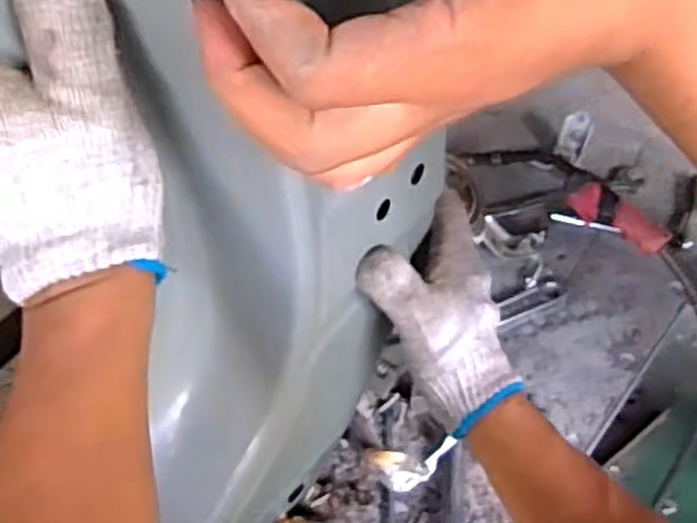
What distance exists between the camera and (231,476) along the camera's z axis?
0.45 meters

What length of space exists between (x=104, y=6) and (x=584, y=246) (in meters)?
0.93

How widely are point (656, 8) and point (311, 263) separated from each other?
0.19 meters

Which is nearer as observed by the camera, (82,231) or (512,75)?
(512,75)

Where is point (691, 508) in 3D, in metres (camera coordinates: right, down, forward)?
(0.680, 0.490, 1.446)

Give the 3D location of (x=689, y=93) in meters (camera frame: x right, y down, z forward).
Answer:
(0.121, -0.060, 0.271)

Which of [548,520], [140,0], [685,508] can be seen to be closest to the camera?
[140,0]

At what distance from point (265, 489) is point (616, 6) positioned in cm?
36.1

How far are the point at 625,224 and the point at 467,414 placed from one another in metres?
0.73

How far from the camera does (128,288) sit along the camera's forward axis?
0.33m

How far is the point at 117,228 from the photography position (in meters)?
0.33

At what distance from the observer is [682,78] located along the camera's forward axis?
269mm

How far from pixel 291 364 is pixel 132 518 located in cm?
14.2

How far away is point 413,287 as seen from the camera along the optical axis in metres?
0.44

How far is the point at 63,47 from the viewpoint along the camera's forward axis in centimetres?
29.8

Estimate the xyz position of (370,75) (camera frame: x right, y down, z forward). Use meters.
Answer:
(0.008, -0.054, 0.239)

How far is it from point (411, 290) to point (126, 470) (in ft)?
0.61

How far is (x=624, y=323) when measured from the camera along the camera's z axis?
105.8cm

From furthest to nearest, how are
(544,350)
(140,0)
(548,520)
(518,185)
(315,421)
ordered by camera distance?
(518,185) → (544,350) → (315,421) → (548,520) → (140,0)

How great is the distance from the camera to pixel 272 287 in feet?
1.31

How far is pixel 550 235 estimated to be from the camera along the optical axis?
1.14 metres

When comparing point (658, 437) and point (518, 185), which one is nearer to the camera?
point (518, 185)

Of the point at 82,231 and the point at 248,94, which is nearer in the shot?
the point at 248,94
